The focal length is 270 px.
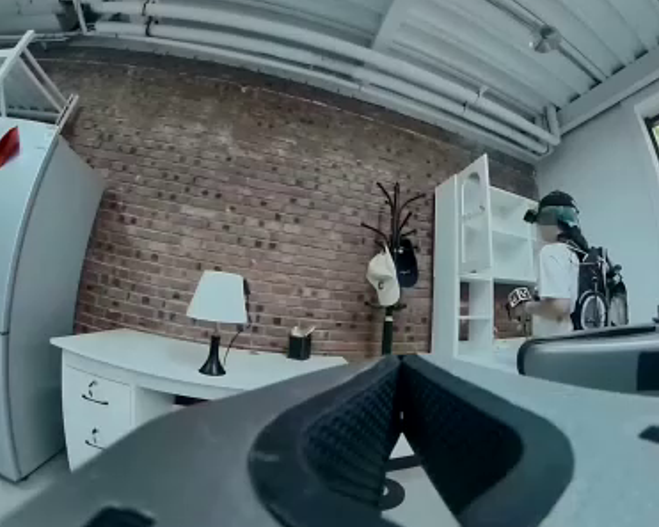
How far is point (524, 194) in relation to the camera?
200.8cm

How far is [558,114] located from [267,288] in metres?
2.845

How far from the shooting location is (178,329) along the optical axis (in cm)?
145.4

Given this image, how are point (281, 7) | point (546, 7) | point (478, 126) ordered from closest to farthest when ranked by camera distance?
point (546, 7) < point (281, 7) < point (478, 126)

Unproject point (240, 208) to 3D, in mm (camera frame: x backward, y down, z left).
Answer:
(-1582, -313, 531)

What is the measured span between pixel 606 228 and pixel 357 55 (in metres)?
2.229

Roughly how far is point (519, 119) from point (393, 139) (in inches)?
40.41

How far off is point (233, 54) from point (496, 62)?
6.366 feet

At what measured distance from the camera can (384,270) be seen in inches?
52.84

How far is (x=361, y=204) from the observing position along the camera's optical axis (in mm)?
1714

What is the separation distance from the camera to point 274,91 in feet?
5.571

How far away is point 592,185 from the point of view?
145.3 cm

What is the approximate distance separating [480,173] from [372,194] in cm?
72.3

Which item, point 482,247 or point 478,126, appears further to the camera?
point 478,126

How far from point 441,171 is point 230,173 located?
4.946 feet

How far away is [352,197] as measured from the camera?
1.710 metres

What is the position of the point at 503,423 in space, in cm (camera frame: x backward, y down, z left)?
(-5.5, 4.2, -4.1)

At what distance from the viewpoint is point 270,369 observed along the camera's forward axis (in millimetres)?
1167

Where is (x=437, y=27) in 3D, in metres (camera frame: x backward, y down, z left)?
(-1.318, -1.629, -0.670)

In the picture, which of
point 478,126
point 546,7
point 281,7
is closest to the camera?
point 546,7

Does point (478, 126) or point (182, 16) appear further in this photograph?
point (478, 126)

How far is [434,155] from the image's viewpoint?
1865mm

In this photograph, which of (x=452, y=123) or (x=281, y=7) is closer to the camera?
(x=281, y=7)
